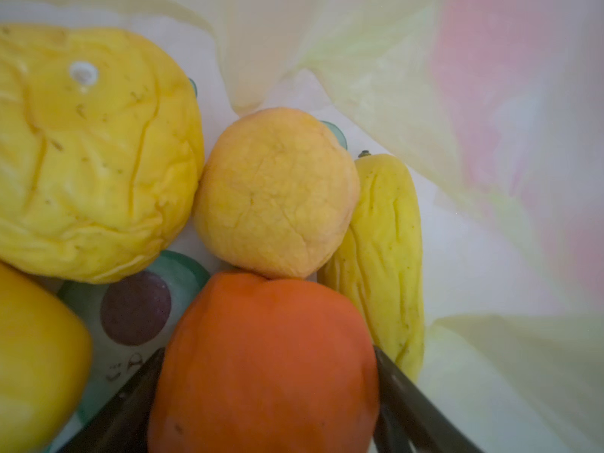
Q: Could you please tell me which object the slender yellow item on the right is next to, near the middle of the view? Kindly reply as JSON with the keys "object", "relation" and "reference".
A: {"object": "slender yellow item", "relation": "next to", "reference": "round pale orange fruit-like object"}
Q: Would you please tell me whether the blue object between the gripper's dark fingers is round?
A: It's roundish, but orange-red, not blue.
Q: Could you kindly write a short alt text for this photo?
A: A gripper reaches around an orange-red fruit-like object beside several yellow ones on a pale, patterned surface.
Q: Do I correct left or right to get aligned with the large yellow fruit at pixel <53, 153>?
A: left
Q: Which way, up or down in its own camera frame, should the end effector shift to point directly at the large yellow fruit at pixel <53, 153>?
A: up
